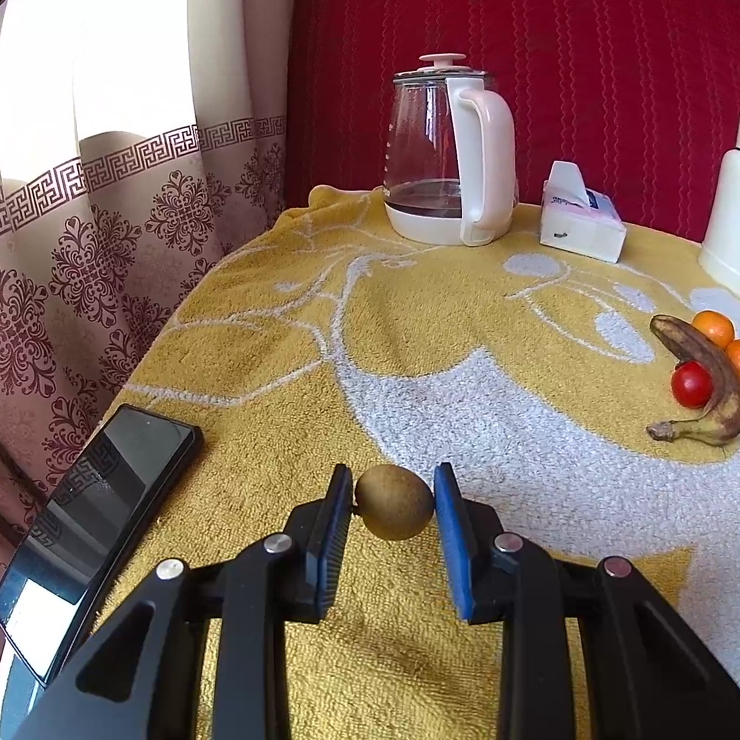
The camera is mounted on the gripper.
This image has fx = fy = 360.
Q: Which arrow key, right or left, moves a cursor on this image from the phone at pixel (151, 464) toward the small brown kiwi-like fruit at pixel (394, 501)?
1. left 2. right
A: 2.
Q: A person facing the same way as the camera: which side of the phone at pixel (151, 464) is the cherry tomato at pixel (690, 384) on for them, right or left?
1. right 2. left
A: 1.
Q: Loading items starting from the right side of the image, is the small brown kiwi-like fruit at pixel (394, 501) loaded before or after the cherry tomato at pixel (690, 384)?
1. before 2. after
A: 2.
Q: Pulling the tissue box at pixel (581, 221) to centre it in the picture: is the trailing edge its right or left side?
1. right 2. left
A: 1.
